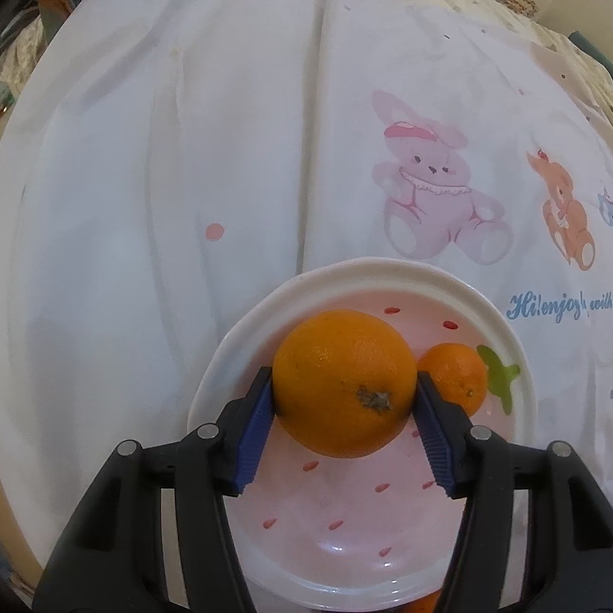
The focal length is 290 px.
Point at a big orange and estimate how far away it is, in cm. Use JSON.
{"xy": [344, 382], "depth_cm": 9.4}
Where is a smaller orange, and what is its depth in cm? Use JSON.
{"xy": [455, 377], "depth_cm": 13.4}
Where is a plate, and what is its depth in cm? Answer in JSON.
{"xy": [228, 340], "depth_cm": 11.8}
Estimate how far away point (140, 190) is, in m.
0.127
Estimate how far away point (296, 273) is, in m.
0.148
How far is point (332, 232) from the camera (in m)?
0.158
